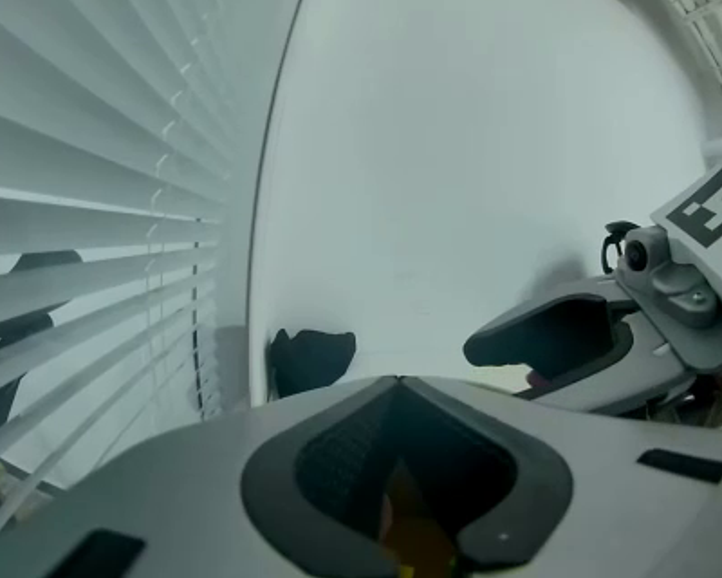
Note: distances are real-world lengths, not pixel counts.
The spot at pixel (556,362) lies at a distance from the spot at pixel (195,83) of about 33 centimetres.
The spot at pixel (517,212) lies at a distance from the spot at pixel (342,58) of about 66 centimetres.
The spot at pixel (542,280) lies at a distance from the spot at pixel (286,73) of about 88 centimetres.
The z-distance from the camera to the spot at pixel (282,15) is 25 centimetres.
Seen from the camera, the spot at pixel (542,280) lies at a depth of 77 centimetres.
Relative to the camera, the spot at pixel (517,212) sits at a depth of 70 centimetres.
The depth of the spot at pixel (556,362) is 16 centimetres.
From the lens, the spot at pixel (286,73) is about 29 centimetres away.
